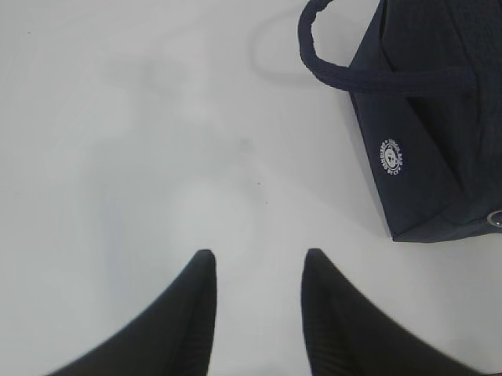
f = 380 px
What lateral offset do the fingertips have to make up to be aligned with the lunch bag seen at (423, 157)? A rough figure will do.

Right by 0.14 meters

what is distance of the lunch bag seen at (423, 157) to the camera
A rough figure will do.

Around 0.31 meters

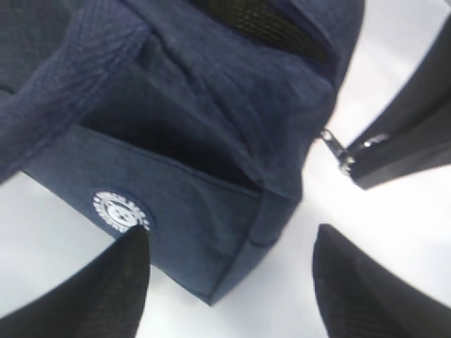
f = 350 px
What lateral offset do the fingertips have to make up to be aligned with the small round white badge seen at (121, 210)? A rough figure will do.

Left by 0.06 meters

what is distance of the small round white badge seen at (121, 210) to the camera
A rough figure will do.

Around 0.18 meters

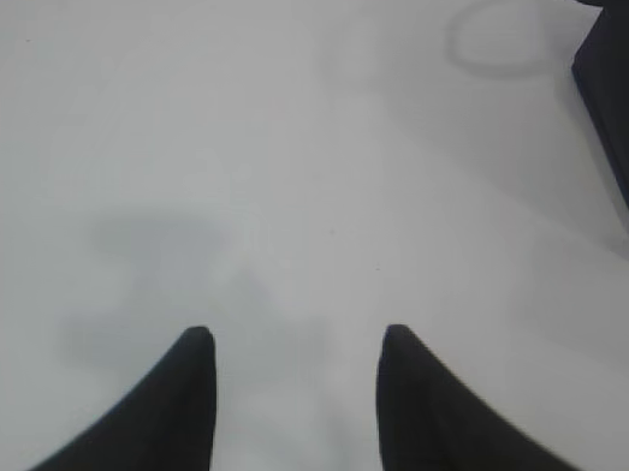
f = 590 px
What lateral offset do the fingertips have to make up to be aligned with the lunch bag seen at (628, 101)? A rough figure will do.

Right by 0.25 meters

what is distance of the lunch bag seen at (628, 101) to the camera
A rough figure will do.

Around 0.44 meters

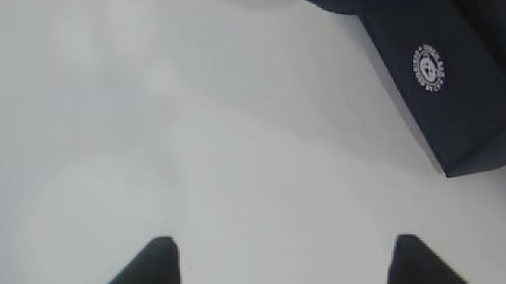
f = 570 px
What lateral offset do the fingertips have to make up to be aligned with the lunch bag seen at (504, 19)? A rough figure will do.

Right by 0.12 meters

what is distance of the lunch bag seen at (504, 19) to the camera
A rough figure will do.

Around 0.31 meters

